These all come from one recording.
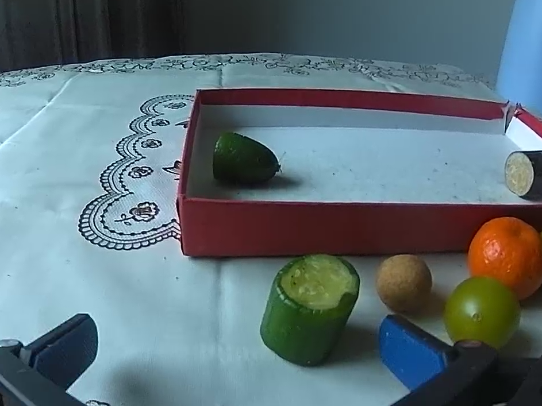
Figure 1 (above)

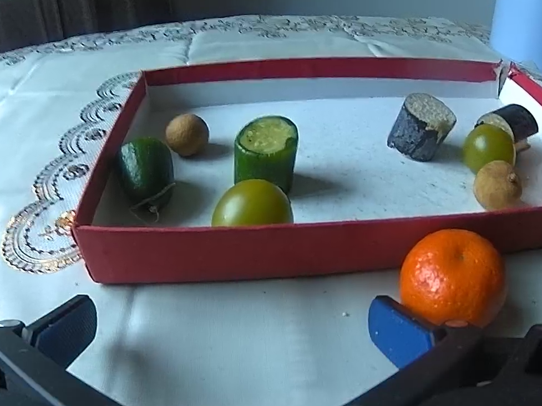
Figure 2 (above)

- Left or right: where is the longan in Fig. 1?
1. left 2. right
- 2
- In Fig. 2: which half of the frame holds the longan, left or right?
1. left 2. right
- 1
